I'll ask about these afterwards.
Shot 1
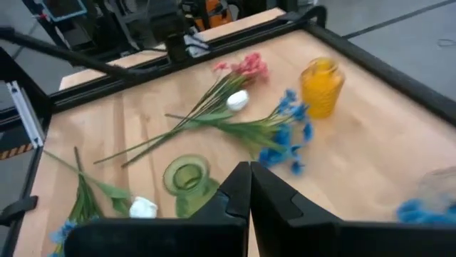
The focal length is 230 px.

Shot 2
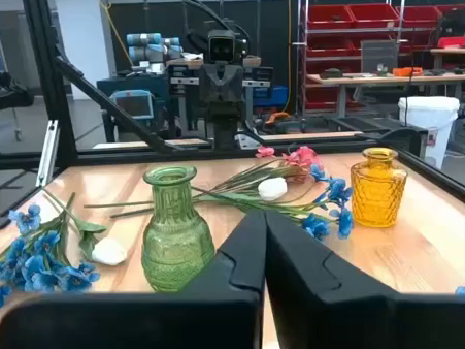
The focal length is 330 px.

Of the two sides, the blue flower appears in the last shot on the left.
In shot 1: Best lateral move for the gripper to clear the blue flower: right.
